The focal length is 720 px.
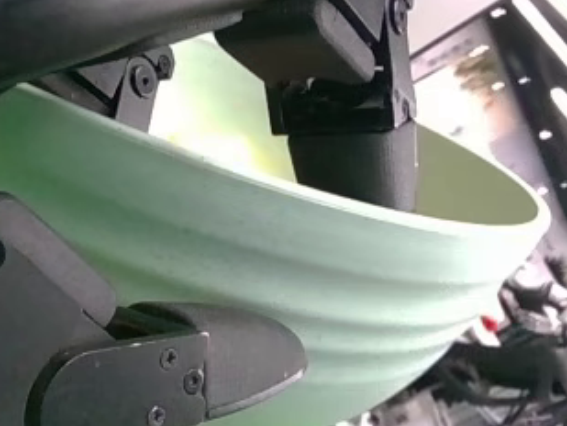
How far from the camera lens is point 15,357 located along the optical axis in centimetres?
10.3

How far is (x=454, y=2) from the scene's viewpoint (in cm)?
134.1

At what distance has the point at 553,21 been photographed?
19.394ft

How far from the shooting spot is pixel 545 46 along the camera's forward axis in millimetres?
5902

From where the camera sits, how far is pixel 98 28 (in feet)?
0.275

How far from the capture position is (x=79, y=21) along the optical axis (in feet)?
0.268

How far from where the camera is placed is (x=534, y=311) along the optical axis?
8.713 feet

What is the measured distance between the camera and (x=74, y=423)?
0.108 meters

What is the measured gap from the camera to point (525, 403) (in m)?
2.081
